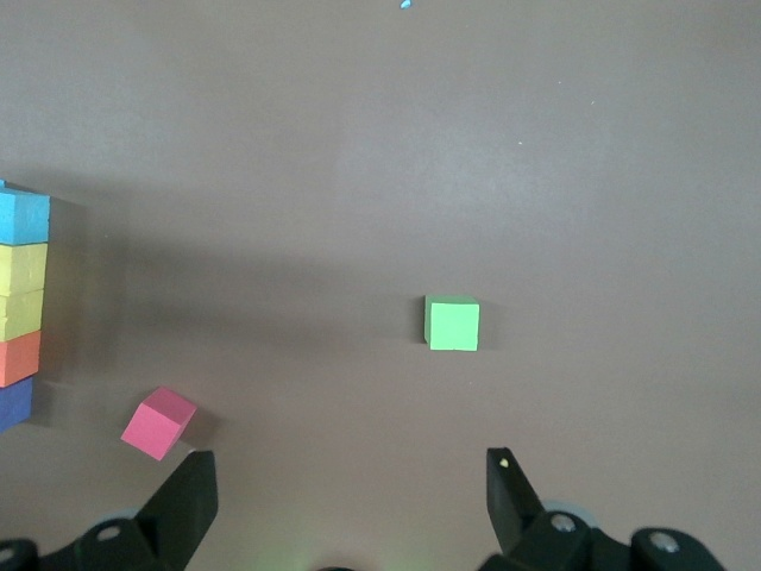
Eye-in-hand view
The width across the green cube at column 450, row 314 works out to 66 millimetres.
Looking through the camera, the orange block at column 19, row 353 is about 602 millimetres away.
